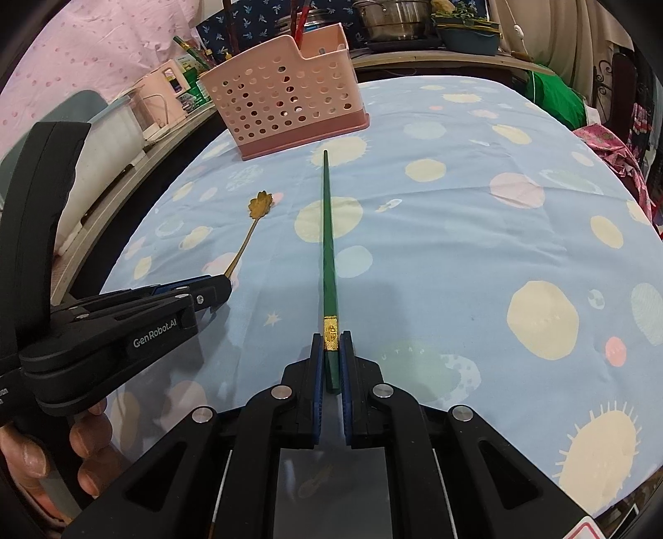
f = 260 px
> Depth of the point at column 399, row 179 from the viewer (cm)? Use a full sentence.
The point at column 399, row 179 has a depth from the camera of 19.4 cm.
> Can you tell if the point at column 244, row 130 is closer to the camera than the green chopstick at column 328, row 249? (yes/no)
No.
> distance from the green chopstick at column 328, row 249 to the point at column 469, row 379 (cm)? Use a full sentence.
A string stretched from the green chopstick at column 328, row 249 to the point at column 469, row 379 would measure 11.2 cm.
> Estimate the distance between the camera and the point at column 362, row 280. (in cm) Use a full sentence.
The image puts the point at column 362, row 280 at a depth of 14.8 cm.
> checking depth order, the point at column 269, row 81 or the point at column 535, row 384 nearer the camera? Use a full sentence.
Measured from the camera, the closer of the point at column 269, row 81 and the point at column 535, row 384 is the point at column 535, row 384.
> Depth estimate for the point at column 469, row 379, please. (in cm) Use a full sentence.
In camera coordinates, the point at column 469, row 379 has a depth of 9.9 cm.
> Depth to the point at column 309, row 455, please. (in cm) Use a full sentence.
From where the picture was taken, the point at column 309, row 455 is about 9.8 cm away.
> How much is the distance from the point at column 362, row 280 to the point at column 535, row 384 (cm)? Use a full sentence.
In the real scene, the point at column 362, row 280 and the point at column 535, row 384 are separated by 11.1 cm, point to point.
